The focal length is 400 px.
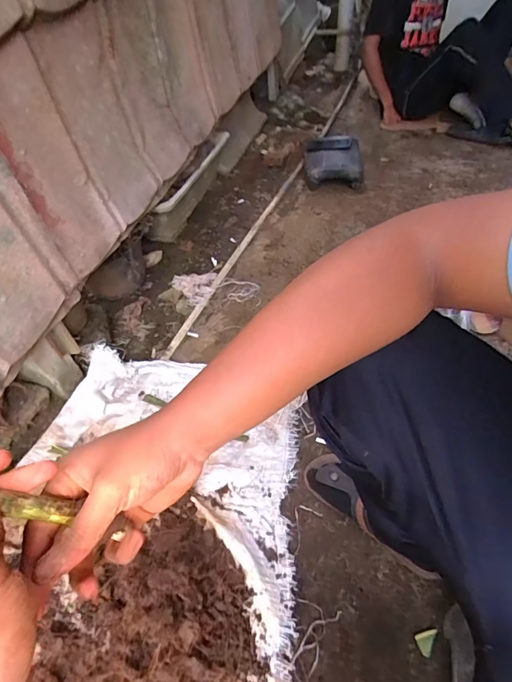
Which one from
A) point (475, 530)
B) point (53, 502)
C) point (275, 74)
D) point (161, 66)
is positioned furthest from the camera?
point (275, 74)

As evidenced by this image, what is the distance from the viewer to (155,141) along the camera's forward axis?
1.000 meters

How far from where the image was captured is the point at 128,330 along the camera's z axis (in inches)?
42.06

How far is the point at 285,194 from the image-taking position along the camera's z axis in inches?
55.86

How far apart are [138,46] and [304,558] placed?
1097 mm

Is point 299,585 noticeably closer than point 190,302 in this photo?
Yes

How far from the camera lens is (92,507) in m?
0.266

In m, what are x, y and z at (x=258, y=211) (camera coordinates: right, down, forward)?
(0.008, -0.443, 1.375)

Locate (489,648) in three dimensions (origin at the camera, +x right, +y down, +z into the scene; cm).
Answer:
(19.8, 26.0, 34.0)

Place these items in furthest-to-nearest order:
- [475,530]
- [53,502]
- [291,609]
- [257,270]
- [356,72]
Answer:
1. [356,72]
2. [257,270]
3. [291,609]
4. [475,530]
5. [53,502]

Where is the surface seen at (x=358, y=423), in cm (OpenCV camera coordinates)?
(9.9, 8.0, 38.8)

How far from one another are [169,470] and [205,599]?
1.484ft

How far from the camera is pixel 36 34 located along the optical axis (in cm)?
64.7

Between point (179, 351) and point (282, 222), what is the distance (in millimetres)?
579

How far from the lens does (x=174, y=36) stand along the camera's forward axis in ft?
3.314

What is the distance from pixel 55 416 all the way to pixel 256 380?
30.34 inches

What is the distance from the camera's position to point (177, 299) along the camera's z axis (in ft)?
3.688

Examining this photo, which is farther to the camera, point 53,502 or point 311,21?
point 311,21

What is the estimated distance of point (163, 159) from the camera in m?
1.027

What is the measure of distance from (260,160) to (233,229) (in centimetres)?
44.7

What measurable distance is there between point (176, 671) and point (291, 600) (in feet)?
0.628

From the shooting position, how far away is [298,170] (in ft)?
4.862

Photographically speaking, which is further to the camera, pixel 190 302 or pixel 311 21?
pixel 311 21
